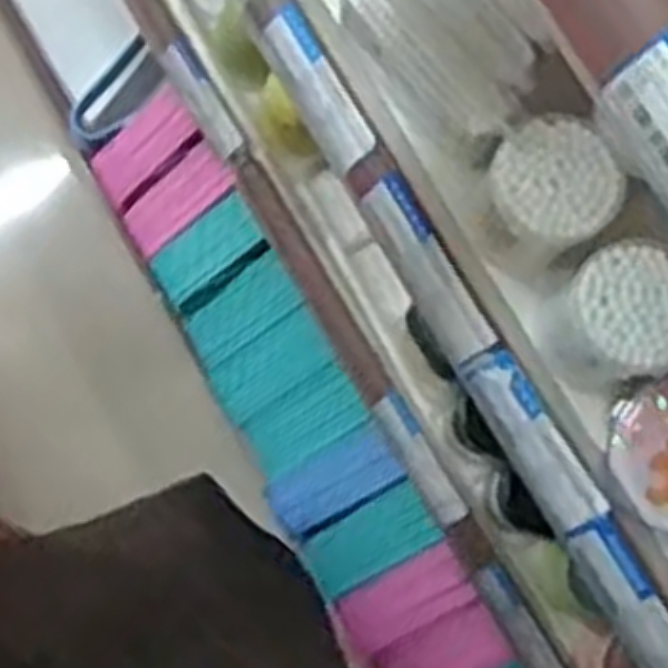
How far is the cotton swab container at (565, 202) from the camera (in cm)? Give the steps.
Edge pixels: (545, 113), (545, 269)
Physical span ≈ 6.4 cm
Apparent span = 269 − 113 = 156 px
Focal length ≈ 1360 px
Distance = focal length × physical span / apparent span = 1360 × 6.4 / 156 = 55.8 cm
